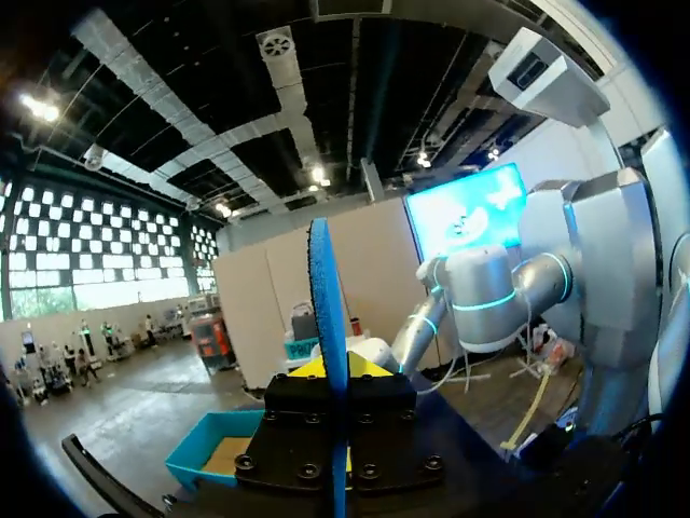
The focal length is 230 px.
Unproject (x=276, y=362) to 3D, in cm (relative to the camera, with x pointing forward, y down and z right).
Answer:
(241.3, 113.8, -78.0)

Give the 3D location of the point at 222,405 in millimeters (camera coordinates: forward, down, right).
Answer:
(2269, 1848, -1586)

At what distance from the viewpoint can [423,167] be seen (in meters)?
7.343

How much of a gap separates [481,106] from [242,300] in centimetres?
728.4

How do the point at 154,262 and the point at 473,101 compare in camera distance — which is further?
the point at 154,262

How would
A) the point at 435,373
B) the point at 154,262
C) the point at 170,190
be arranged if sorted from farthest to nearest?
the point at 154,262 → the point at 170,190 → the point at 435,373

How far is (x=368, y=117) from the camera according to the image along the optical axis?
4.923 metres

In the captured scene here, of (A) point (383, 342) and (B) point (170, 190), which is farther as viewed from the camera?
(B) point (170, 190)

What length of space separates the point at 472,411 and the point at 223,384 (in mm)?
3478

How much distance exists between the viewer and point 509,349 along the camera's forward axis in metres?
1.945

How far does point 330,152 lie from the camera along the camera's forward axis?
20.101 ft

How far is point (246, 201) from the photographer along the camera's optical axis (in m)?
7.383

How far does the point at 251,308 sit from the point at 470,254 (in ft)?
8.426

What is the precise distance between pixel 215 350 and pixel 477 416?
4.230m

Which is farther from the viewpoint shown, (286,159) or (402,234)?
(286,159)

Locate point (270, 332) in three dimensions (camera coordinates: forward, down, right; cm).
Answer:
(243.9, 78.3, -83.9)

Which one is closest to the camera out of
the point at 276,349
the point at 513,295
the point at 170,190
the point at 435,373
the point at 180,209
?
the point at 513,295

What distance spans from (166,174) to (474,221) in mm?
6768

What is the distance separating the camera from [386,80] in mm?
3572

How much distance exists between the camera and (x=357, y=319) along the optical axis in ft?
6.777

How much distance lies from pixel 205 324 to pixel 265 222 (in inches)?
196.96

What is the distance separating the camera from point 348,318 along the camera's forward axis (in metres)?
2.223

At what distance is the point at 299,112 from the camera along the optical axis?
4.128 meters
